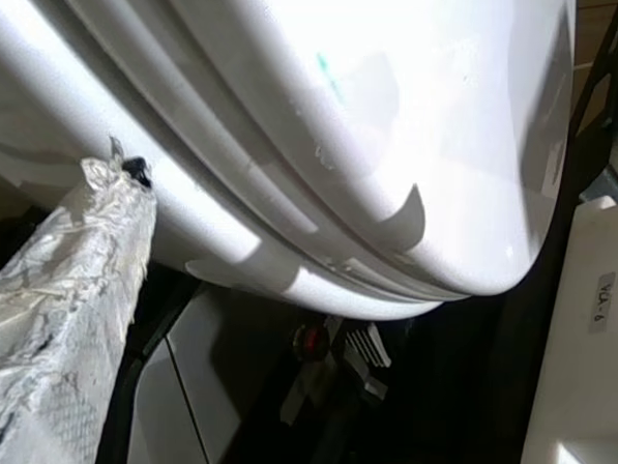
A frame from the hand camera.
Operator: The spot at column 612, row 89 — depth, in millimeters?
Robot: 458 millimeters.
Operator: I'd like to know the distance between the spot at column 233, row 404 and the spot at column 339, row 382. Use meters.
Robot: 0.120 meters.
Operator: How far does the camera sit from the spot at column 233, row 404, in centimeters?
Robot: 42.4 centimeters.
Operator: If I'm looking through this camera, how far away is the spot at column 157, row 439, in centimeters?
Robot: 36.9 centimeters.
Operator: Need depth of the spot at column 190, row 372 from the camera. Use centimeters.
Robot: 38.7 centimeters.
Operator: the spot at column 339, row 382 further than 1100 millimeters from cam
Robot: No.
